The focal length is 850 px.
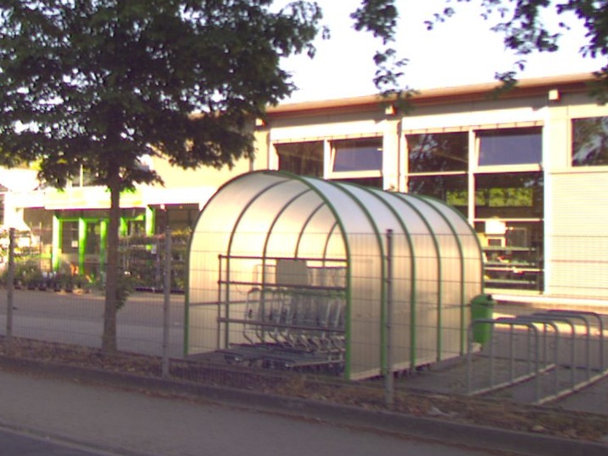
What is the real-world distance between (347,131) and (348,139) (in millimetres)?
677

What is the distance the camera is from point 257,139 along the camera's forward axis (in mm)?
11197

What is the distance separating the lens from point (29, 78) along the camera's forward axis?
958cm

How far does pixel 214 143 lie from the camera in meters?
11.5

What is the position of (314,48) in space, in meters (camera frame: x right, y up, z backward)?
(0.10, 2.20, -11.02)

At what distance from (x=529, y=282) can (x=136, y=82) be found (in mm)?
4465

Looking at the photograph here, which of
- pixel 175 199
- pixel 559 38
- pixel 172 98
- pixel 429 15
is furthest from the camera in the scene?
pixel 175 199

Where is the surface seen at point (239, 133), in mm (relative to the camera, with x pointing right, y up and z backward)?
(-833, 1165, -10965)

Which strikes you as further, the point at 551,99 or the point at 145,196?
the point at 145,196

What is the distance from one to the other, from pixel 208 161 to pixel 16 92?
2824 mm

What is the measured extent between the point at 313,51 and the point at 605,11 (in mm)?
3489

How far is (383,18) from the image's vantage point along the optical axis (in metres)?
7.86

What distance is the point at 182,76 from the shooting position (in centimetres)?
1022

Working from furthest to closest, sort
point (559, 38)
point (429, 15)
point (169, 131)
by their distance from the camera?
point (169, 131)
point (559, 38)
point (429, 15)

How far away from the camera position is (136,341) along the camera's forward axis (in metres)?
14.0

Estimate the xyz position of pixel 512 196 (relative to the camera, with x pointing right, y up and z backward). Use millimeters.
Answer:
(10417, 1650, -48103)

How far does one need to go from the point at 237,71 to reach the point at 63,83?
2.22 meters

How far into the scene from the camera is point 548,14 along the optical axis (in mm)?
8029

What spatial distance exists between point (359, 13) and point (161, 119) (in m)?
4.16

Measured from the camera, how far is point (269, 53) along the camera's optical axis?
10.6m

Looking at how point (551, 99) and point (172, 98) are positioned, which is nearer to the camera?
point (172, 98)

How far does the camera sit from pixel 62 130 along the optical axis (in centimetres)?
975
